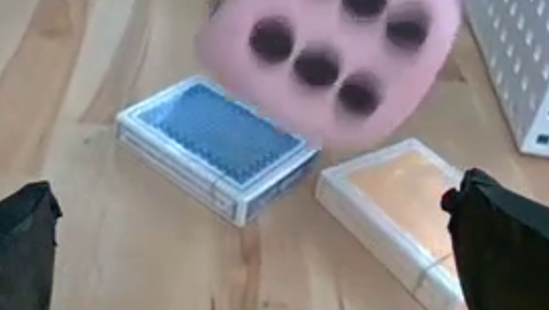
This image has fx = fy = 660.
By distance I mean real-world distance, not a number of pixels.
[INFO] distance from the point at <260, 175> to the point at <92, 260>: 9.0 cm
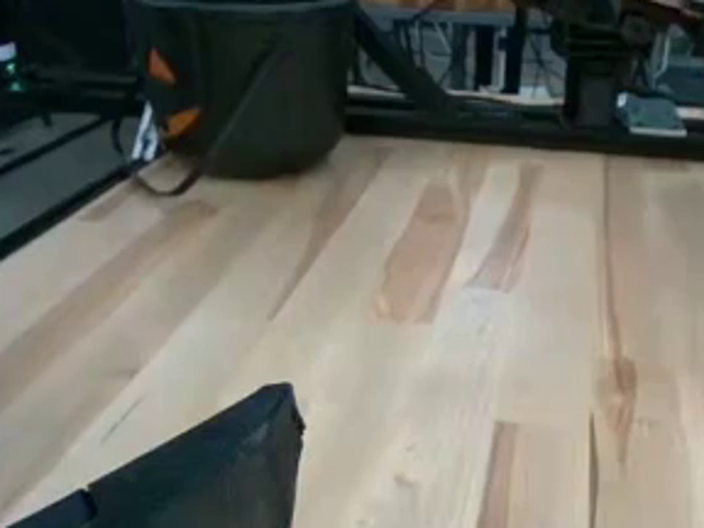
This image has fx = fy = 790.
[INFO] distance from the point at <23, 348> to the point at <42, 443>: 8.6 cm
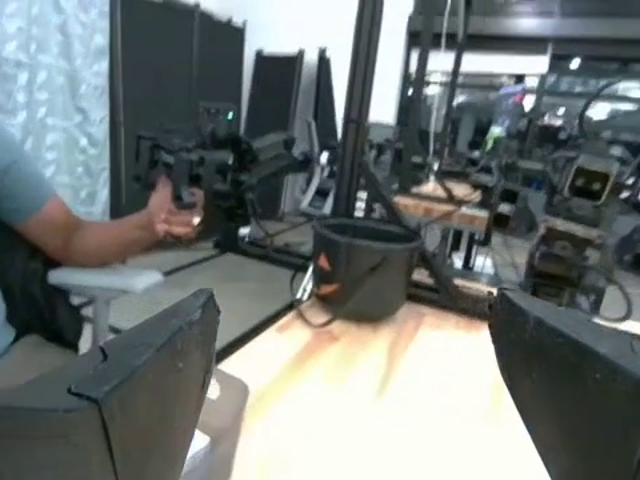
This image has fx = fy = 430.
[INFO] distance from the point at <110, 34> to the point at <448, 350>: 273.5 cm
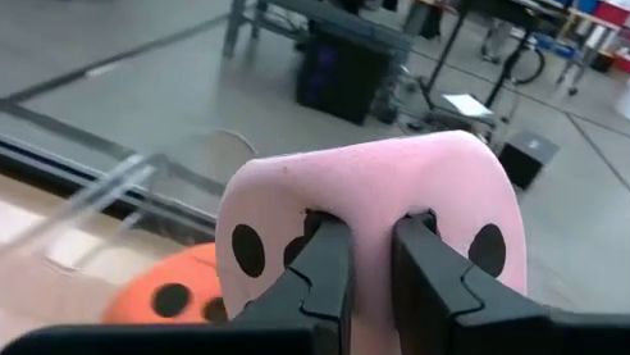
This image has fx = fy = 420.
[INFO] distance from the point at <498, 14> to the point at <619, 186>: 164.0 cm
